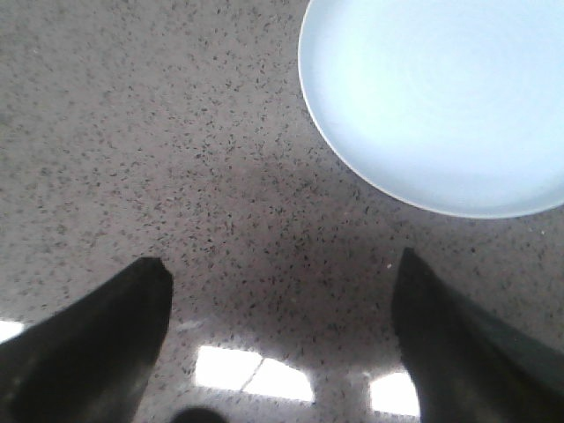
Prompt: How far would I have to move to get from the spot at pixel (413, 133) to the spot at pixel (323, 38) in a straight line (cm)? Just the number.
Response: 7.7

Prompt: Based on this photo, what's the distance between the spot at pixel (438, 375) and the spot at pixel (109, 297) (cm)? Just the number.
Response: 6.8

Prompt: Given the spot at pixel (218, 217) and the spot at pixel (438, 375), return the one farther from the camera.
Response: spot at pixel (218, 217)

